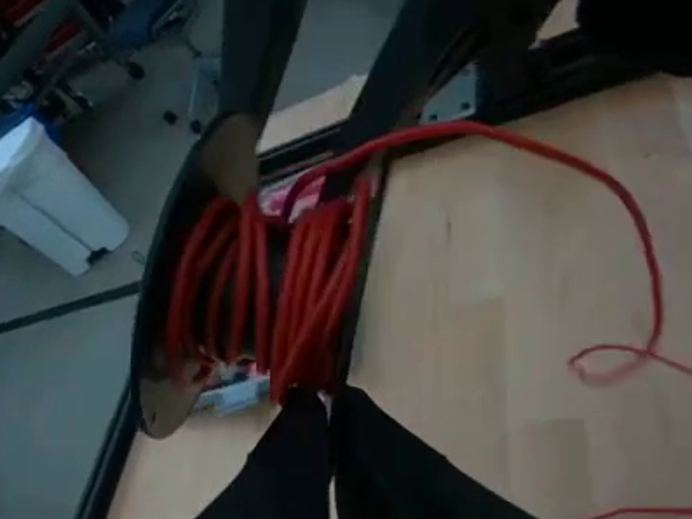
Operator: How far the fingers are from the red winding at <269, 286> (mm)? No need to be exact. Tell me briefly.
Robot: My estimate: 29 mm.
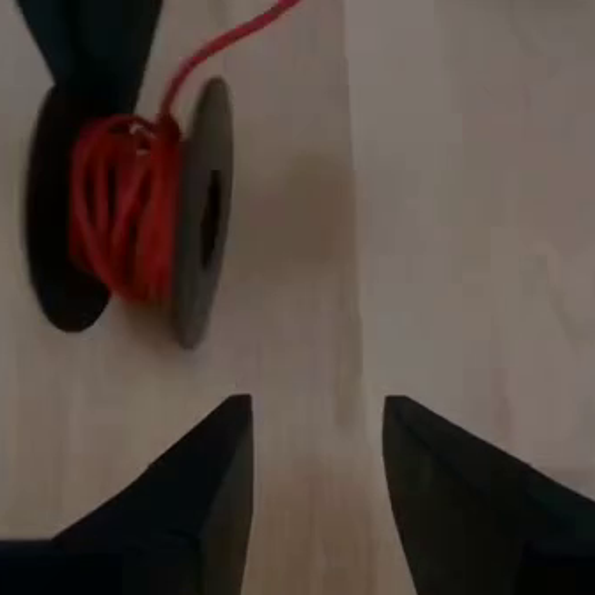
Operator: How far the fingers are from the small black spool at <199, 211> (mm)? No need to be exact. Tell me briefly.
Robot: My estimate: 66 mm.
